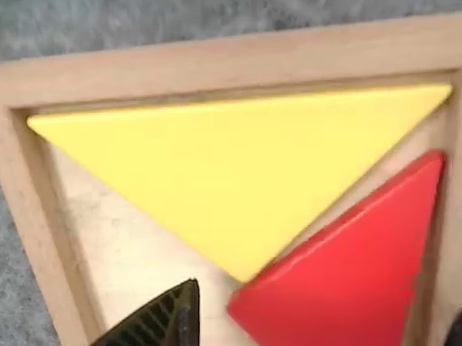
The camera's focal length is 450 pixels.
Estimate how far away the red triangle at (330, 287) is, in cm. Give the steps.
True size ~ 4.2 cm
Endpoints: (262, 272), (409, 305)
Size in pixels = sqrt((409 - 262)**2 + (305 - 272)**2) = 151 px
Depth = focal length * true size / size in pixels = 450 * 4.2 / 151 = 12.5 cm
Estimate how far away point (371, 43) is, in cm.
9.7
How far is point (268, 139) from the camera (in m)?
0.109
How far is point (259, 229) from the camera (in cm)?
12.1
